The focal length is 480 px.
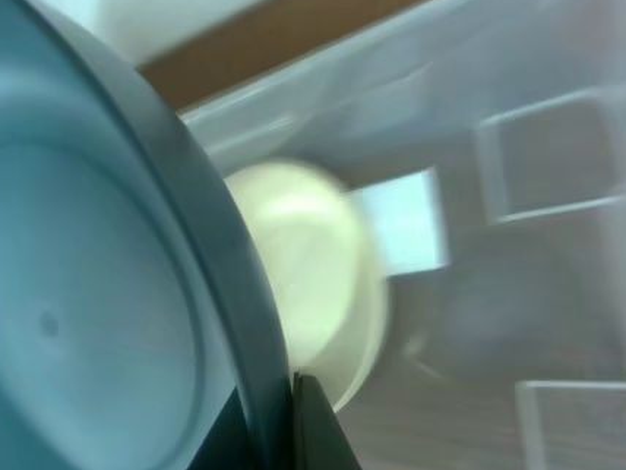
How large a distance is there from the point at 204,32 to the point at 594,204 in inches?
15.71

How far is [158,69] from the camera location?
53.5 cm

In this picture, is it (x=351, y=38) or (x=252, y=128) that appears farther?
(x=252, y=128)

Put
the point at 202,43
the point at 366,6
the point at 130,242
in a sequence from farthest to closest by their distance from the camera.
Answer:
the point at 202,43 → the point at 366,6 → the point at 130,242

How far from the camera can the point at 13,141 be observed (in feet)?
0.428

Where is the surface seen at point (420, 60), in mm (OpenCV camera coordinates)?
(79, -130, 360)

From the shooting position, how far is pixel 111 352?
0.138 m

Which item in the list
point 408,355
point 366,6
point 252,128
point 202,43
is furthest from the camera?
point 202,43

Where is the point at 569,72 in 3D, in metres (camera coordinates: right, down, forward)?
(0.157, -0.100, 0.307)

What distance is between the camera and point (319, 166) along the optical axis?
40.0cm

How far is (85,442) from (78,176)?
0.088 metres

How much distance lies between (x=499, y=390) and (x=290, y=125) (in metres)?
0.262

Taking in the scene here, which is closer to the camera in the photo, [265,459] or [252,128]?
[265,459]

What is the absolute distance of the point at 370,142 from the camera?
37.6 cm

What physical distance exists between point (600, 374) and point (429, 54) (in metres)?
0.236

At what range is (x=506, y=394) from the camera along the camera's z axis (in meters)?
0.313

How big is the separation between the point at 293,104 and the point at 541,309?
9.95 inches

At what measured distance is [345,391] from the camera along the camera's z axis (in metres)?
0.354

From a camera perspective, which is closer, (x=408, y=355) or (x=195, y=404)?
(x=195, y=404)

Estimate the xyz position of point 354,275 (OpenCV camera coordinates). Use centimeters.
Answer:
(3.0, 3.1, 36.3)

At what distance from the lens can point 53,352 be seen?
144mm

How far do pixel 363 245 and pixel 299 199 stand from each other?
2.49 inches

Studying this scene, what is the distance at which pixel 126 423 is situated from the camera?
14.1cm
